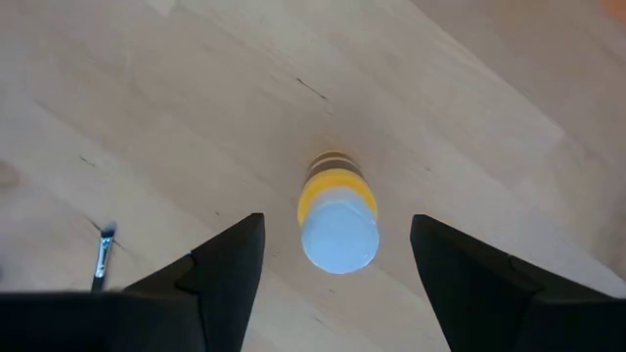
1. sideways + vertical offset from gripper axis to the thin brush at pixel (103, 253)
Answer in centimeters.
15.7 centimeters to the left / 7.5 centimeters down.
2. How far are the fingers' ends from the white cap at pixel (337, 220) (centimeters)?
About 0.4 centimeters.
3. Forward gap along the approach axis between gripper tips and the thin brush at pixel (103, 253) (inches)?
About 3.6 inches.
